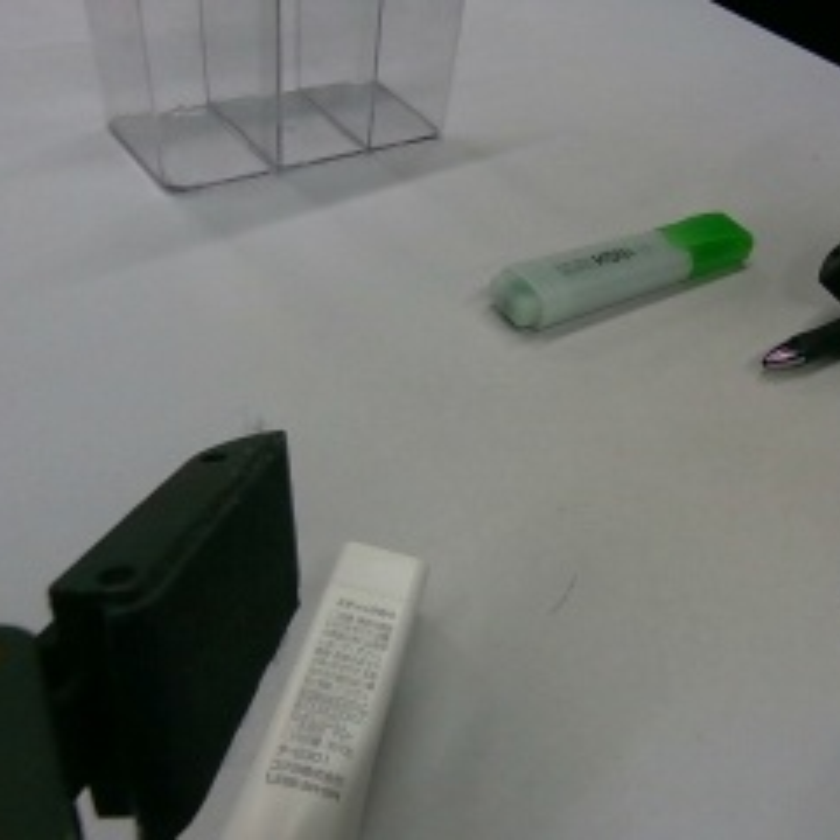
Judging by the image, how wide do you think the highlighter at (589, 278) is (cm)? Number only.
2.4
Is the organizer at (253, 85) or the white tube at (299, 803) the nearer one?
white tube
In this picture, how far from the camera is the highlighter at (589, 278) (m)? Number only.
0.264
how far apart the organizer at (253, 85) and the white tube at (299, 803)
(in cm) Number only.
23.2
